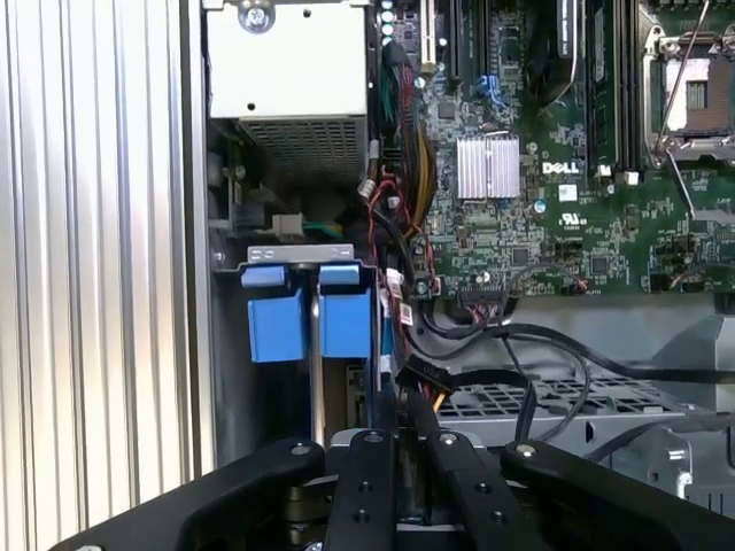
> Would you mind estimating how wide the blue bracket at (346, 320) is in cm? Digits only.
2.2
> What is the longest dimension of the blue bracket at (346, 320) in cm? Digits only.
3.9
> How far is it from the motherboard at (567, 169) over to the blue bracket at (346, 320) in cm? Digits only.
22.7
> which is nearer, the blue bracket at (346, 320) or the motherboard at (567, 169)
blue bracket
